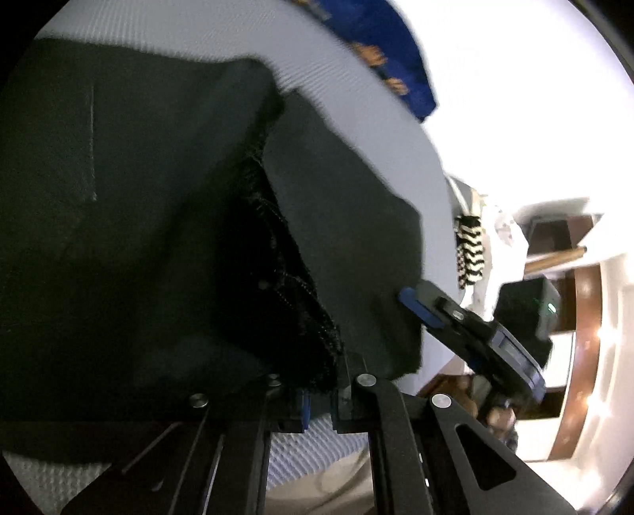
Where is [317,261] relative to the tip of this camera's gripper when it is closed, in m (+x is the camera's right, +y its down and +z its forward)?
(-0.001, -0.039, 0.029)

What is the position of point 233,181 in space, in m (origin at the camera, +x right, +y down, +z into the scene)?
(-0.046, -0.046, 0.119)

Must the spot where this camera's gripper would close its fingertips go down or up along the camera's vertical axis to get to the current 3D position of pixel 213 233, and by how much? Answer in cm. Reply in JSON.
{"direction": "up", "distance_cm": 5.2}

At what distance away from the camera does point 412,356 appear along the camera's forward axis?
23.7 cm

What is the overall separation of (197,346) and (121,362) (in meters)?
0.039

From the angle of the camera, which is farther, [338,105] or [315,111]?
[338,105]

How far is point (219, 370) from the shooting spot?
0.349 feet

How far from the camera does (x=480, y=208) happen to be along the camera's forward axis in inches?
34.52

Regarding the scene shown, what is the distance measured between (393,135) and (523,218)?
1.355 meters

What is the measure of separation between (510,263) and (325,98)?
1294mm

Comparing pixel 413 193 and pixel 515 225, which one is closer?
pixel 413 193

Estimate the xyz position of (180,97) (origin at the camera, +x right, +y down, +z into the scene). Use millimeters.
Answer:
(-73, -90, 90)

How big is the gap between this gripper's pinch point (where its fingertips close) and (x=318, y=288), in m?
0.035

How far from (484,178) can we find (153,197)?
109.6cm

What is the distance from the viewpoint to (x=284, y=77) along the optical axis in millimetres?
170

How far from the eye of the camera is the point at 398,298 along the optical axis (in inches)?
9.10

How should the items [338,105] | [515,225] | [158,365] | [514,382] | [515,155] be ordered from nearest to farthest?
[158,365], [514,382], [338,105], [515,155], [515,225]

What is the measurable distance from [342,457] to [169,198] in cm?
22.9

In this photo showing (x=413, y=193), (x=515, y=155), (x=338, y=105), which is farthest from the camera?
(x=515, y=155)

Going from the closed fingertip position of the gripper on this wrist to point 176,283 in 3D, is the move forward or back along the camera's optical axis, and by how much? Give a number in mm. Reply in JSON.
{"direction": "back", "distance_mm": 34}

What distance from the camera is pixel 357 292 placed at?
0.623 ft

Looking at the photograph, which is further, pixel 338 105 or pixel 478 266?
pixel 478 266

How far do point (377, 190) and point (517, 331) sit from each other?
0.205m

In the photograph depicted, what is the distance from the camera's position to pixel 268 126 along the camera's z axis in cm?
13.5

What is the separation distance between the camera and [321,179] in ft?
0.557

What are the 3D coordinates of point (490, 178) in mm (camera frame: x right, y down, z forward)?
(719, -376, 792)

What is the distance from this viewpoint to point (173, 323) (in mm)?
94
